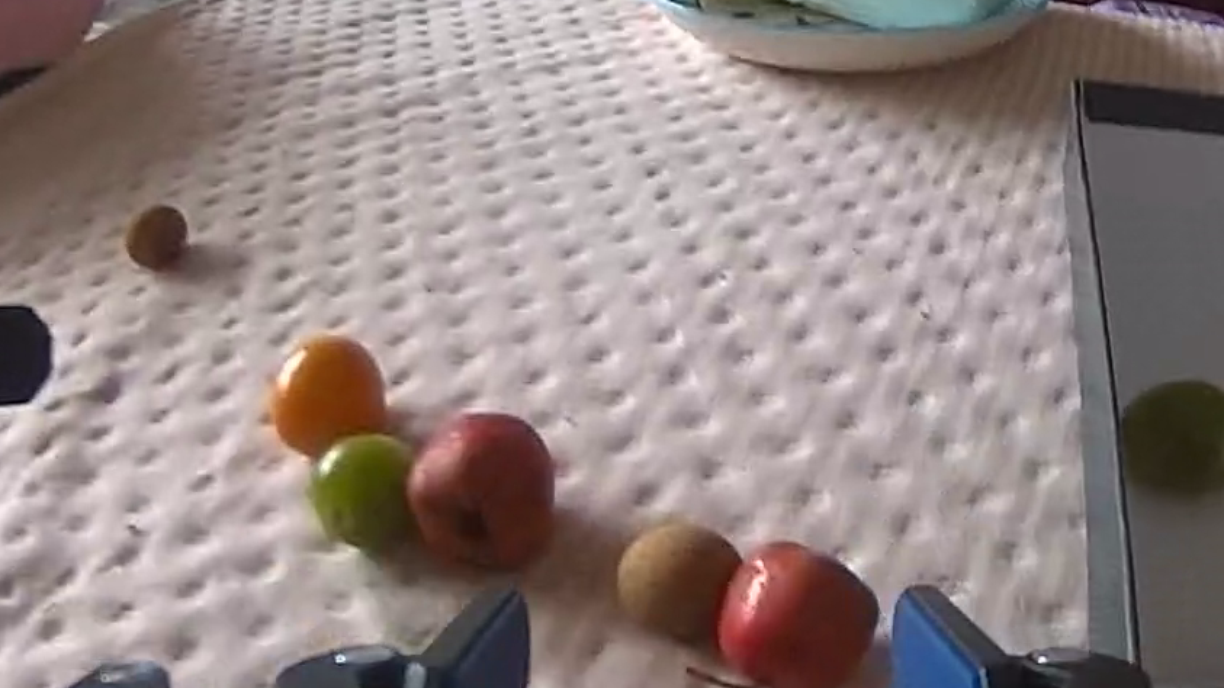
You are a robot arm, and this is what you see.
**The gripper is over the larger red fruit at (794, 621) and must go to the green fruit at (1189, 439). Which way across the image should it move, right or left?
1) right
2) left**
1) right

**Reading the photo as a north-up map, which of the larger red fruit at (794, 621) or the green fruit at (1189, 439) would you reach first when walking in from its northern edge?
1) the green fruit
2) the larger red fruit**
1) the green fruit

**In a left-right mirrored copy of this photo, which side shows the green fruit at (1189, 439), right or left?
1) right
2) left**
2) left

